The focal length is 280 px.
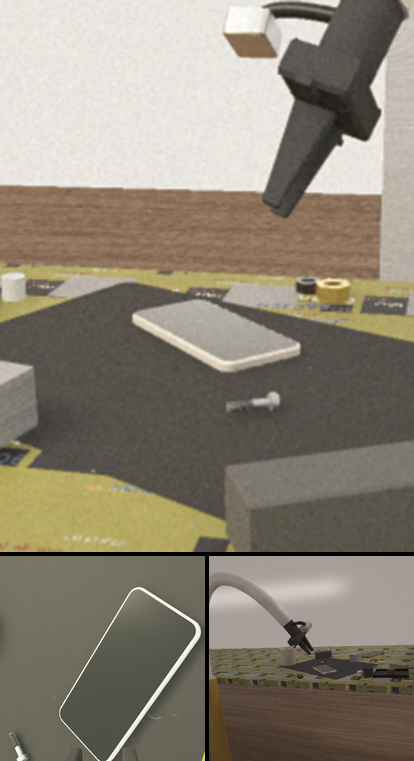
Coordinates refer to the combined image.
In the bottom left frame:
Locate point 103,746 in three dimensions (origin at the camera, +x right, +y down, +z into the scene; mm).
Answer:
(1, 75, 234)

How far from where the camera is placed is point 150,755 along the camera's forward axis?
220 mm

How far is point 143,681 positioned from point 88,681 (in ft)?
0.17

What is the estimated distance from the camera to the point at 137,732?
0.23 m

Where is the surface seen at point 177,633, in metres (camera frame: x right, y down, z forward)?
(0.056, -0.019, 0.202)

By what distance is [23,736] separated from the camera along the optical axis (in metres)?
0.30

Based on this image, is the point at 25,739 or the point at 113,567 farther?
the point at 25,739

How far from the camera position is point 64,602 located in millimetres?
274

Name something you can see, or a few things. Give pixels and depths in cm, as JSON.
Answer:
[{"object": "phone", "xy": [127, 672], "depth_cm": 22.4}, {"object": "bolt", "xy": [18, 748], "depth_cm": 29.2}]

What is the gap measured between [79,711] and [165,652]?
96 millimetres

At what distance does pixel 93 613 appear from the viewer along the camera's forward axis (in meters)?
0.26

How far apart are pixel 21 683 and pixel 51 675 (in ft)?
0.14

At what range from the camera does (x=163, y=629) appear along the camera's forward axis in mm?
208

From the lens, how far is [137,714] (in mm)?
218

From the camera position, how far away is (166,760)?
0.697 feet

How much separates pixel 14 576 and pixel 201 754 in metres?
0.26
